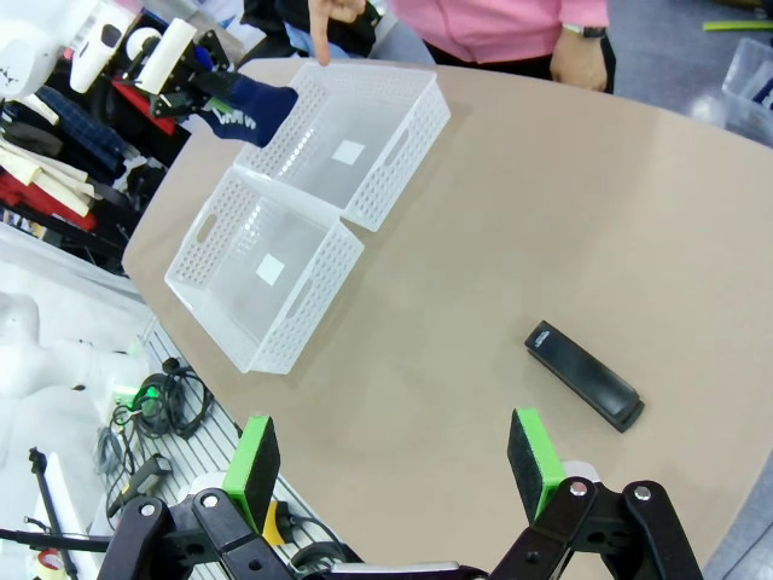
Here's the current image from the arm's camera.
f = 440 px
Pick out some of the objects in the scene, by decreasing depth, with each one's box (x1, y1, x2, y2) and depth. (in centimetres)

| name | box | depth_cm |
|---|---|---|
| clear plastic bin | [165, 168, 362, 373] | 63.9 |
| white plastic basket | [236, 63, 451, 231] | 62.7 |
| wristwatch | [563, 23, 606, 39] | 48.2 |

